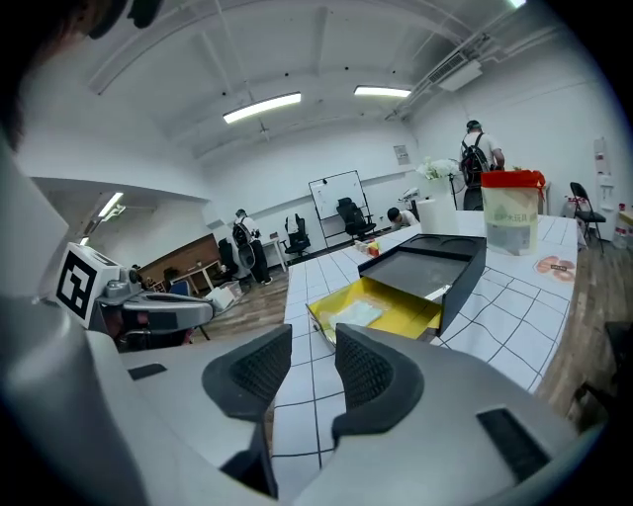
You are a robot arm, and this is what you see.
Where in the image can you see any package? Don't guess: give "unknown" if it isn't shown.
(359, 313)
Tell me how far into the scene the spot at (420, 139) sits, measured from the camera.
3.20 metres
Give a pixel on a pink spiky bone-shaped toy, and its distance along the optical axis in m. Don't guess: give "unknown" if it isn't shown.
unknown
